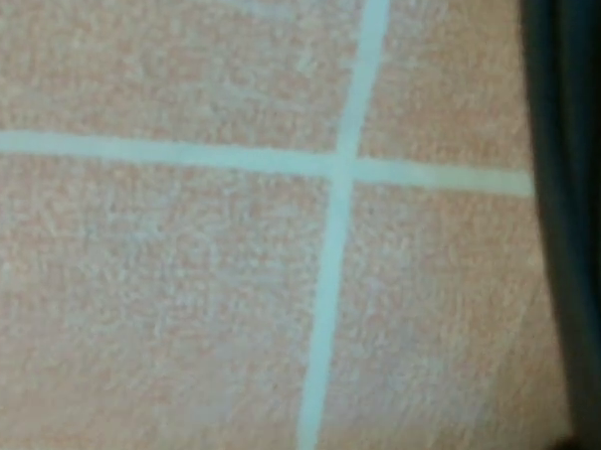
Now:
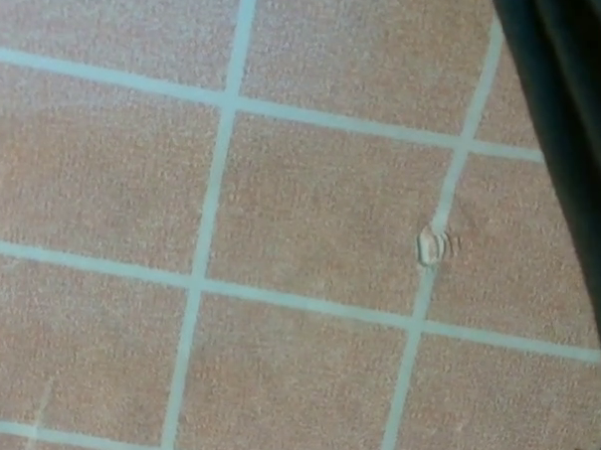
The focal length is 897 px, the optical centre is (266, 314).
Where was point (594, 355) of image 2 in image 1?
out of view
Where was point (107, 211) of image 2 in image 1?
out of view
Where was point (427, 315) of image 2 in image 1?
out of view
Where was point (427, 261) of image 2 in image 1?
out of view
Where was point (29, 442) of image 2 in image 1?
out of view
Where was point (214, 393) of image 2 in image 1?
out of view
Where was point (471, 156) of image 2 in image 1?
out of view
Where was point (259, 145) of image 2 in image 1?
out of view
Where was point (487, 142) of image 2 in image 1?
out of view
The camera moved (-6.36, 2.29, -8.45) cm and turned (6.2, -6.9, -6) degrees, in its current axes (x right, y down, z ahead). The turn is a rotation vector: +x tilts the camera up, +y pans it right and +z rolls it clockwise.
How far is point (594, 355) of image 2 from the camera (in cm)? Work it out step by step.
Same point in image 1: out of view, so can't triangulate
Depth by eye ≈ 19.4 cm
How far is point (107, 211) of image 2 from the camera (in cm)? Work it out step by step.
Same point in image 1: out of view, so can't triangulate
Depth by eye ≈ 18.5 cm
